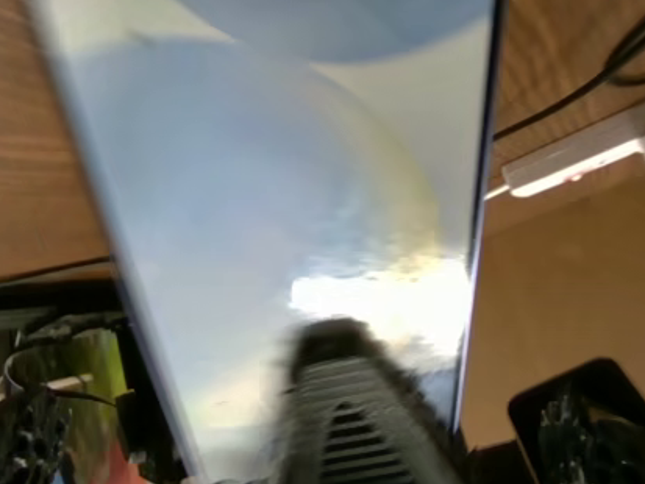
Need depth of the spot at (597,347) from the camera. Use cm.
I'd estimate 75.8 cm.
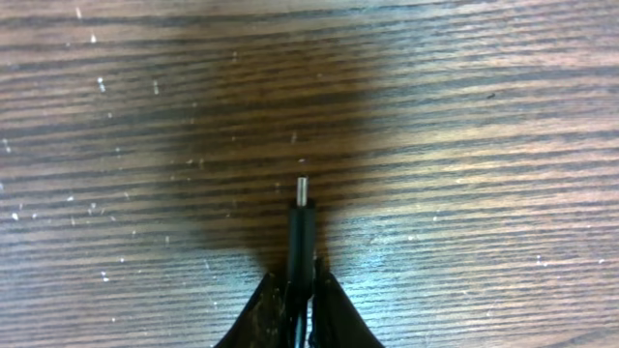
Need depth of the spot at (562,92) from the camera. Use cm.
I'd estimate 8.0 cm.
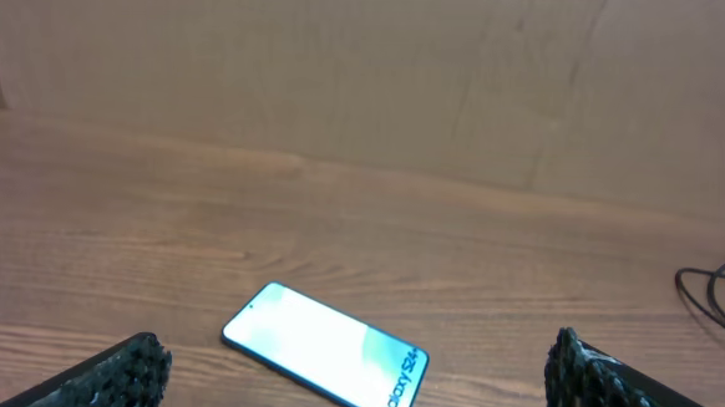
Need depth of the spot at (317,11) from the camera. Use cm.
I'd estimate 54.1 cm.
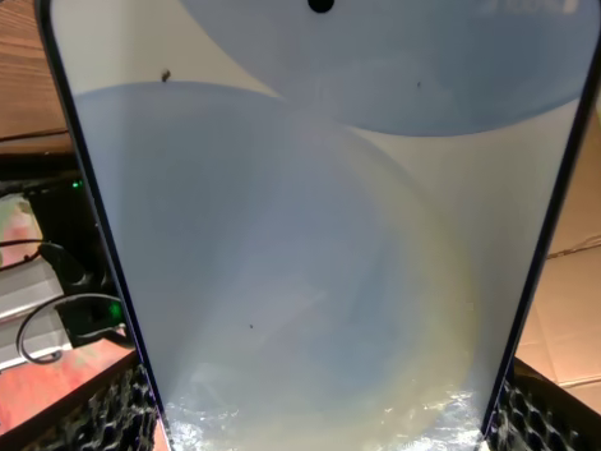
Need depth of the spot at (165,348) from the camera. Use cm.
I'd estimate 8.5 cm.
